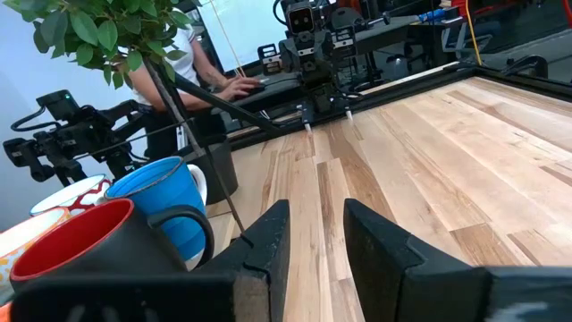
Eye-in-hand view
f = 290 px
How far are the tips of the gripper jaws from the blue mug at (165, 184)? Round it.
Around 9 inches to the blue mug at (165, 184).
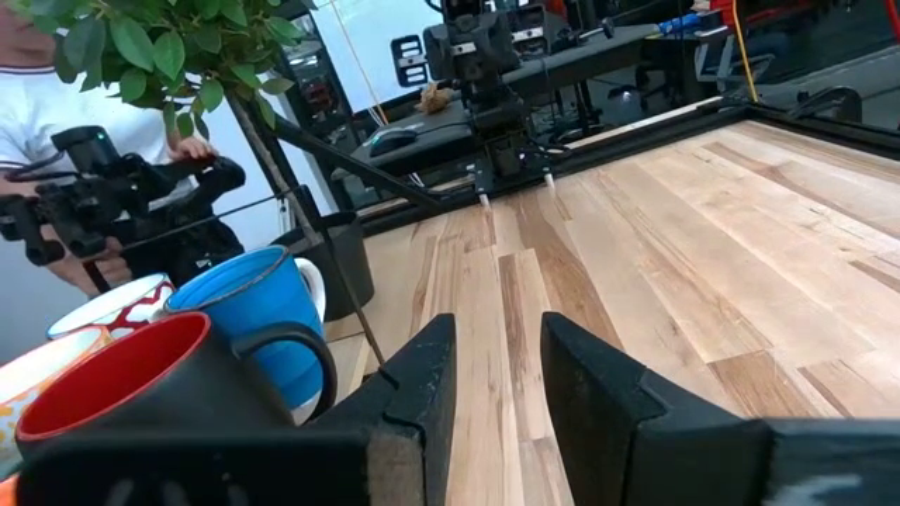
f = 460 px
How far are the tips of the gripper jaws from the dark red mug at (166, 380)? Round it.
Around 7 inches to the dark red mug at (166, 380).
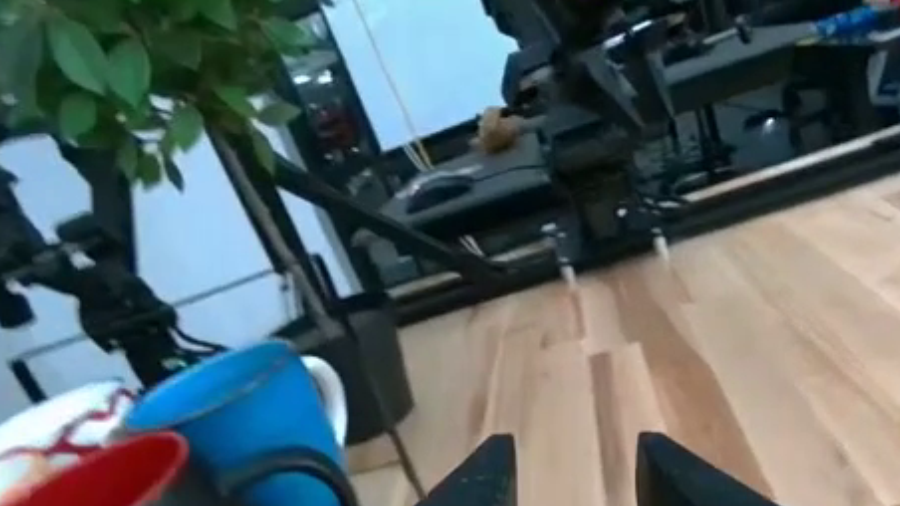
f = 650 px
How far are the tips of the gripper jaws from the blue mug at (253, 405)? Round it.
Around 9 inches to the blue mug at (253, 405).
